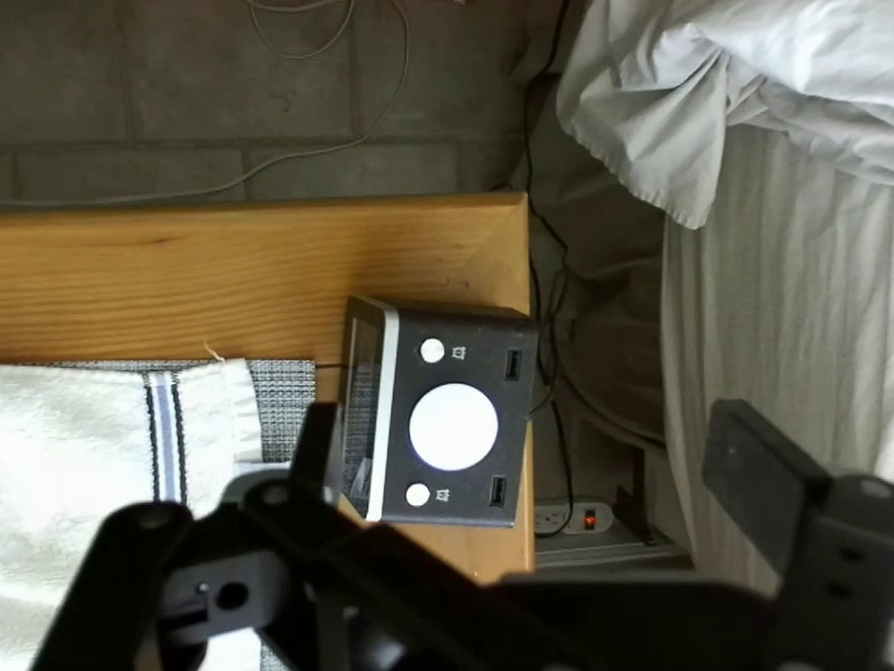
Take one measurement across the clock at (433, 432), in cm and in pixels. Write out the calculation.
Real span ≈ 9.9 cm
Edge pixels: (426, 523), (444, 306)
Span in the image = √((444 − 426)² + (523 − 306)²) = 218 px
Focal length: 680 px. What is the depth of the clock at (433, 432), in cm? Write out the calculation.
Depth = focal length × real span / span in the image = 680 × 9.9 / 218 = 30.9 cm
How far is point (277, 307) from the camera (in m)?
0.352
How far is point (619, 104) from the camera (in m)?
0.538
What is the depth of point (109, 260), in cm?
33.9
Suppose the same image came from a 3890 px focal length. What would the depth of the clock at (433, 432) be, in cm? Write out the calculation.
Depth = focal length × real span / span in the image = 3890 × 9.9 / 218 = 176.7 cm
